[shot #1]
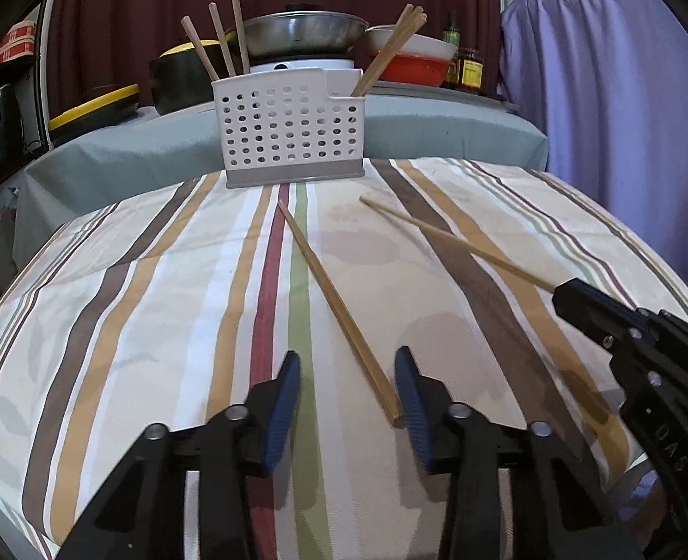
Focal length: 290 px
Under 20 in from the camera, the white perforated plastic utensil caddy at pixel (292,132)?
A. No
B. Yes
B. Yes
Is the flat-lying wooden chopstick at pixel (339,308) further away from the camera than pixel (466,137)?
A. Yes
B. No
B. No
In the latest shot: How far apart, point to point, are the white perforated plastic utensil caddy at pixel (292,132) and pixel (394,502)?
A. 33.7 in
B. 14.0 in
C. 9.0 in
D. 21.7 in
B. 14.0 in
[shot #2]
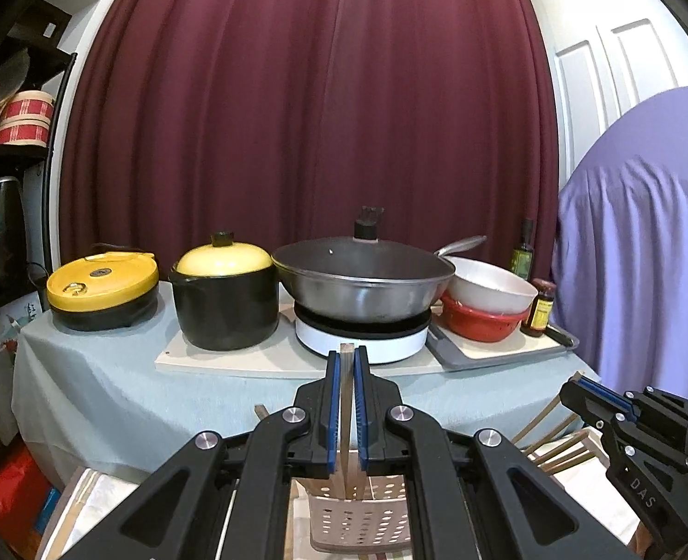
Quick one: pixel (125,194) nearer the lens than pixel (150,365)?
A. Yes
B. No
B. No
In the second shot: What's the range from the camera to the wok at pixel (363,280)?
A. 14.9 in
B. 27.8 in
A. 14.9 in
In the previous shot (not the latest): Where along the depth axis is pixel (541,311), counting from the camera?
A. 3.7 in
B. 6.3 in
B. 6.3 in
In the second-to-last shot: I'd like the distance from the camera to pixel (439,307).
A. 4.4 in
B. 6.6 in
B. 6.6 in
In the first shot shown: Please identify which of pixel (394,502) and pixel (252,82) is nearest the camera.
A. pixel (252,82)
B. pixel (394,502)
B. pixel (394,502)
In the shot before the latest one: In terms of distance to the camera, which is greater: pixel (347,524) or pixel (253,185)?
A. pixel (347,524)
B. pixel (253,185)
B. pixel (253,185)
